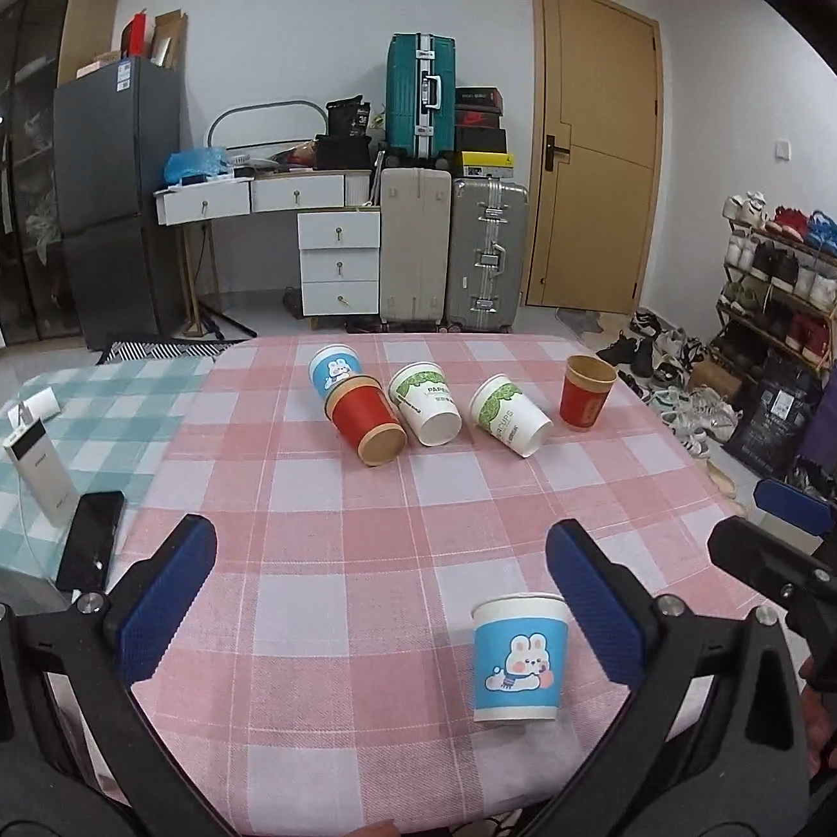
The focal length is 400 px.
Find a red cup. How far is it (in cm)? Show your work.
Pixel: (359, 411)
Edge pixels: (343, 380), (385, 462)
Size in pixels = sqrt((385 - 343)^2 + (462 - 380)^2) = 92 px
Physical size: about 10.3 cm
Depth = focal length * physical size / size in pixels = 400 * 10.3 / 92 = 44.8 cm
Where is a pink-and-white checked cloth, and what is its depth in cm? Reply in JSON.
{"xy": [310, 690], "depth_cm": 22.3}
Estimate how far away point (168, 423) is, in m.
0.622
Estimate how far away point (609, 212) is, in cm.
196.8
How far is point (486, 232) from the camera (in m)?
1.555
